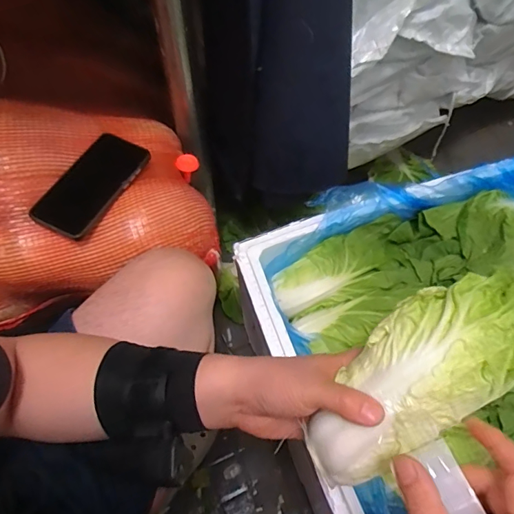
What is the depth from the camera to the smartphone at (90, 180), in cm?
56.8
